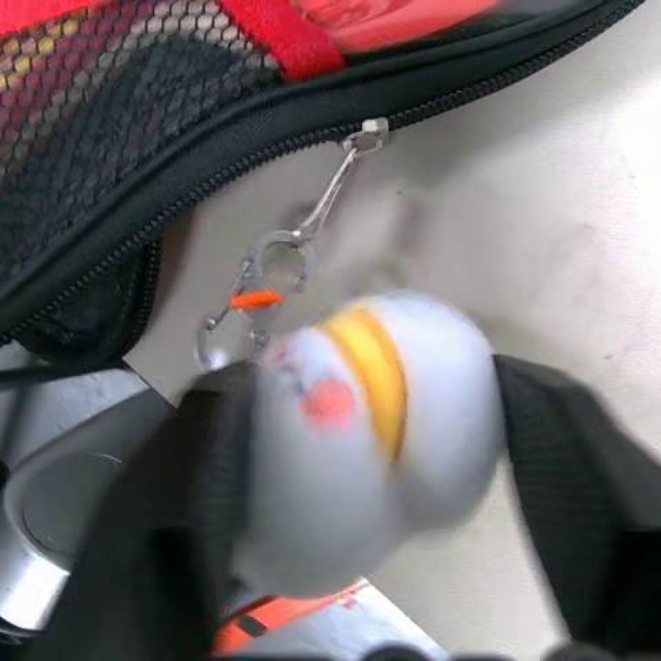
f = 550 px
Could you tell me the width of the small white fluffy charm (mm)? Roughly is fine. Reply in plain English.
40 mm
